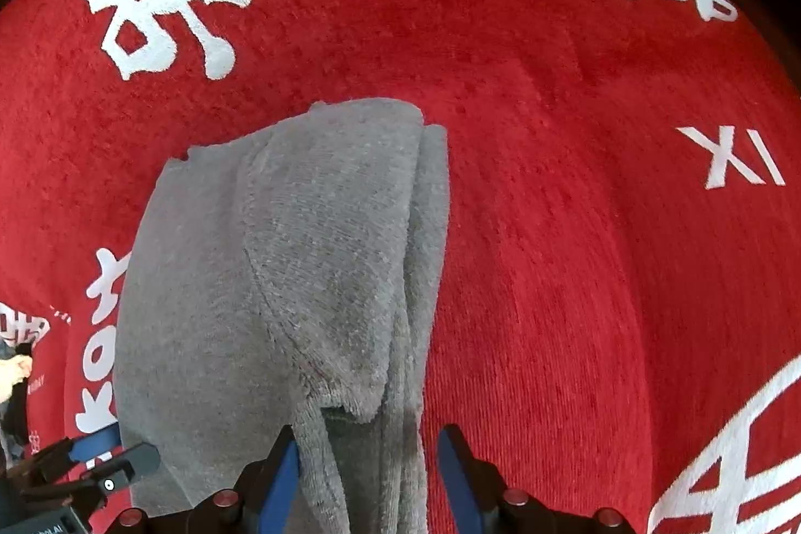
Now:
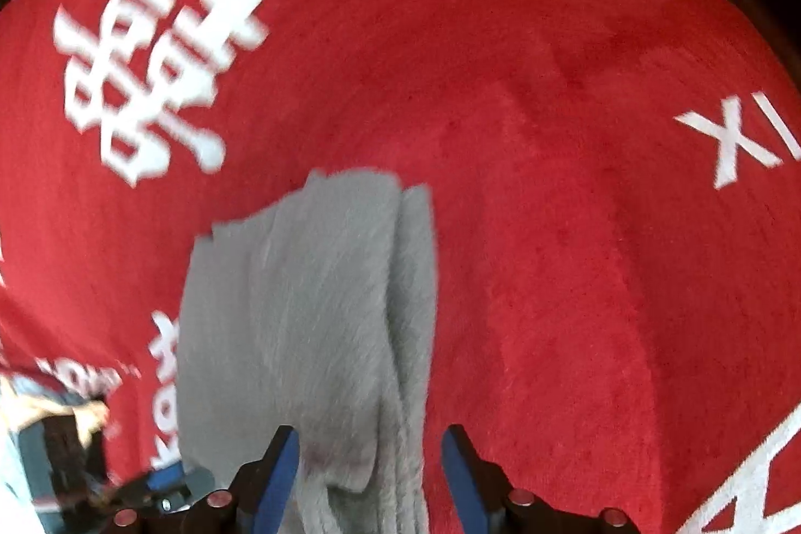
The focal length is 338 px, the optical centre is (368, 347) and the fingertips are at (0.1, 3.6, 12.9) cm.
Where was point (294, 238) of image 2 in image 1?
[300, 148]
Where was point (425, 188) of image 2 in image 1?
[443, 129]
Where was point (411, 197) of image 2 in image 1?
[432, 131]
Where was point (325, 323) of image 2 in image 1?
[339, 227]
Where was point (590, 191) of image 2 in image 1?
[595, 167]
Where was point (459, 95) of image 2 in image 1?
[481, 62]
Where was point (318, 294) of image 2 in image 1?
[332, 197]
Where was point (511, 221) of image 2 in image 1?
[521, 176]
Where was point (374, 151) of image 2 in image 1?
[386, 94]
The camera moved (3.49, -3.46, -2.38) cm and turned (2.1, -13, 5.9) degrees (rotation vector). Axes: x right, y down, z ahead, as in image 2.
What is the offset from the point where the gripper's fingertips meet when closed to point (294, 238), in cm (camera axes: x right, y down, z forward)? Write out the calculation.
Same point in image 1: (300, 148)
Lens distortion: too large to triangulate
Depth by eye ≈ 18.6 cm
Right of the camera ≈ -4.3 cm
Down from the camera ≈ -6.3 cm
From the fingertips = (right, down, depth) - fingertips = (-4.3, -6.3, 18.6) - (0.1, 3.6, 12.9) = (-4.4, -9.9, 5.7) cm
Would closing now pinch that exact spot? no
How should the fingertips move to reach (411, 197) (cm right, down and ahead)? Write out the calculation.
Same point in image 1: (432, 131)
Lens distortion: large, but it has little effect on this depth
Corrected for the turn = (432, 131) rotated by (-2.1, 13, -5.9) degrees = (490, 125)
Parallax in x = 490 - 411 = 79 px
Pixels from centre = 490 - 368 = 122 px
Depth = (focal length * move right - pixels from centre * move ahead) / parallax = (338 * 3.49 - 122 * (-2.38)) / 79 = (1179.62 - (-290.36)) / 79 = 1469.98 / 79 = 18.6 cm
Right of the camera ≈ 2.6 cm
Down from the camera ≈ -8.9 cm
From the fingertips = (right, down, depth) - fingertips = (2.6, -8.9, 18.6) - (0.1, 3.6, 12.9) = (2.5, -12.5, 5.7) cm
Would closing now pinch that exact spot? no
